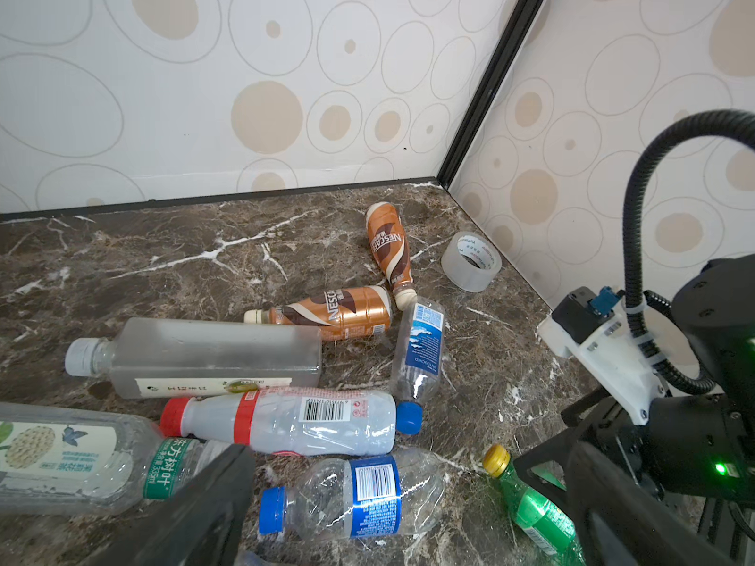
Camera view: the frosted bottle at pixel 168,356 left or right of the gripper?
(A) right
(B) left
B
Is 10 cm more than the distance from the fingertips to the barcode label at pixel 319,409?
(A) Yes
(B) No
B
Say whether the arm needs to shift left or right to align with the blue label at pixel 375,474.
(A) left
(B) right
A
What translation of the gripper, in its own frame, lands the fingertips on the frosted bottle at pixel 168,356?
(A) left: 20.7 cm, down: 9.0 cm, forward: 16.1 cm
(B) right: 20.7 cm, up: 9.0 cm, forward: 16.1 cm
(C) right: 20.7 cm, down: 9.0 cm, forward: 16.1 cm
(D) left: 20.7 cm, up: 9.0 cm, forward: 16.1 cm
A
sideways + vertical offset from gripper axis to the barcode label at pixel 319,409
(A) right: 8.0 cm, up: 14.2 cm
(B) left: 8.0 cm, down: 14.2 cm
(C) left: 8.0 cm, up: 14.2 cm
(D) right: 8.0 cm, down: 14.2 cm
B
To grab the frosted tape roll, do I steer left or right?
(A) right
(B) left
A
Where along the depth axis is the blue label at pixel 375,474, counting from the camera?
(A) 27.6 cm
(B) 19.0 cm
A
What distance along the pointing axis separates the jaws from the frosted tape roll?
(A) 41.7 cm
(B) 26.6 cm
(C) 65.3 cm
A
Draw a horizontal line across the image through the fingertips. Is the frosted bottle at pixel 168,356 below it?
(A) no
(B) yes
A
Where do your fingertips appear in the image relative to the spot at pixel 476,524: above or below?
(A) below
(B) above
B
